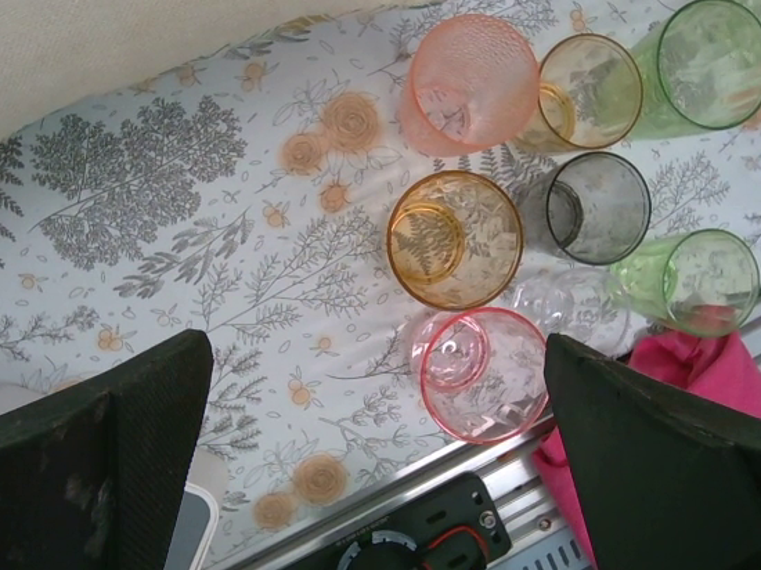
Question: For alignment with the cream fabric pillow near (x=46, y=25), would you move the gripper left or right?
Answer: left

Question: Estimate the straight-line distance from the gripper tips to the magenta cloth near (x=716, y=370). Give it in metres.
Answer: 0.350

